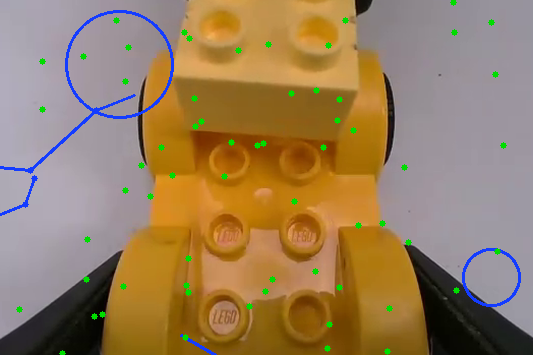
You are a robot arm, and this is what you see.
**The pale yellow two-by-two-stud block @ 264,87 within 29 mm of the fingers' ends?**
No.

